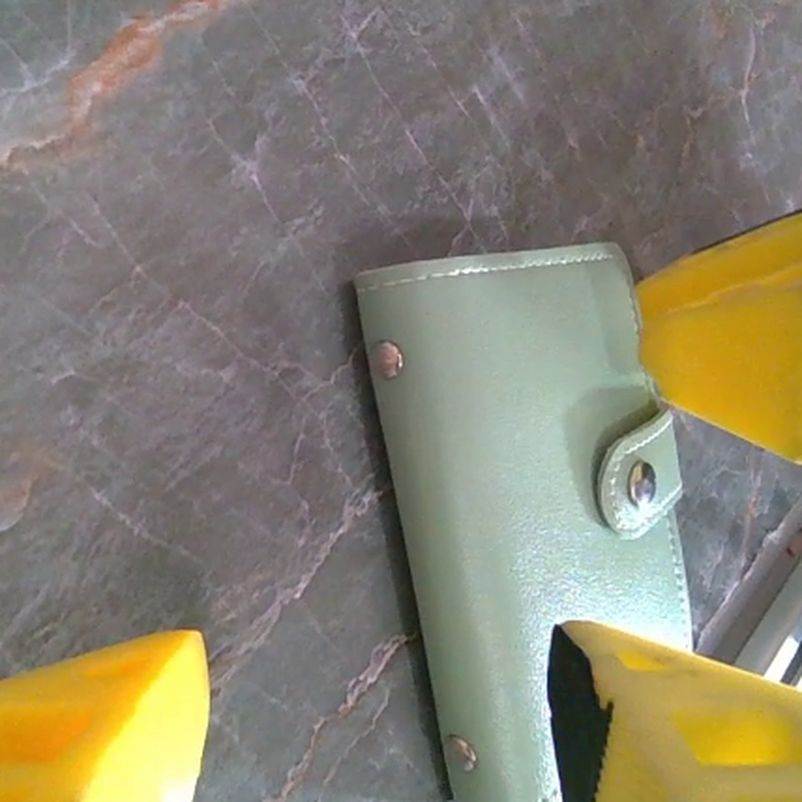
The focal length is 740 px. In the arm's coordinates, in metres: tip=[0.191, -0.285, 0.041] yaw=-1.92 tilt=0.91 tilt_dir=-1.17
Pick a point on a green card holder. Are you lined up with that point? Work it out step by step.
Green card holder: pixel (521, 416)
Where the gripper would land if lowered straight down: (241, 626)
Offset right in the image ≈ 0.049 m
Offset up in the image ≈ 0.034 m
Image right, in the arm's axes = (cos(yaw), sin(yaw)) = (cos(-1.92), sin(-1.92)) = (-0.342, -0.940)
Image up, in the arm's axes = (-sin(yaw), cos(yaw)) = (0.940, -0.342)
Move = offset right × image right + offset up × image up = 0.049 × (-0.342, -0.940) + 0.034 × (0.940, -0.342) = (0.015, -0.058) m
Target = tip + move = (0.191, -0.285) + (0.015, -0.058) = (0.206, -0.343) m
Length of the move = √(0.015² + (-0.058)²) = 0.060 m
Lined up (within 0.02 m)? 0.060 ≥ 0.02, so no
